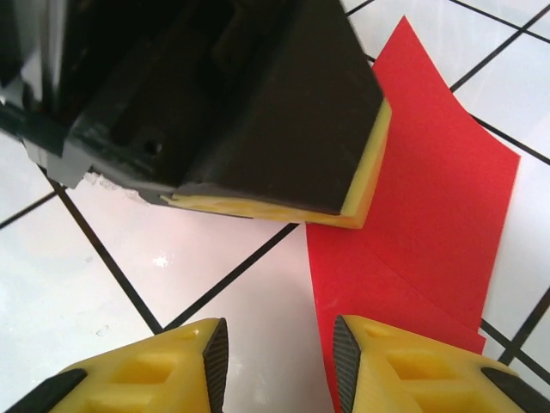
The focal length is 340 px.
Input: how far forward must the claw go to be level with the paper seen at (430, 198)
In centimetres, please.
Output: 8.5 centimetres.
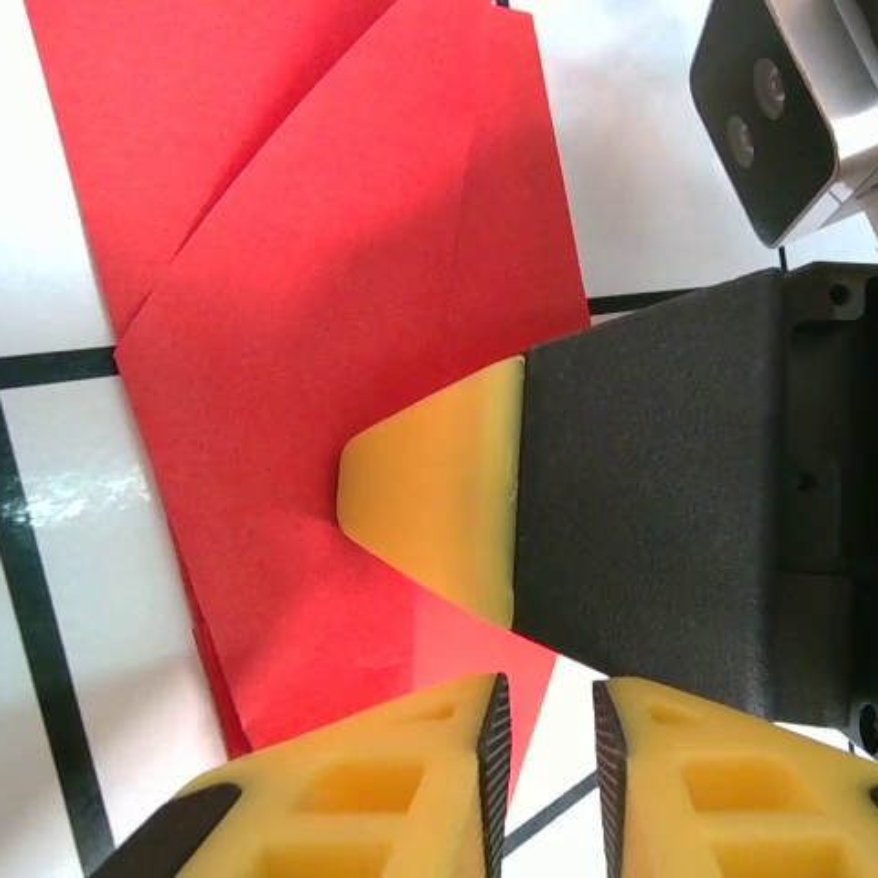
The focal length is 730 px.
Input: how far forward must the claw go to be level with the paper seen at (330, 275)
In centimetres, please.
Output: 5.0 centimetres.
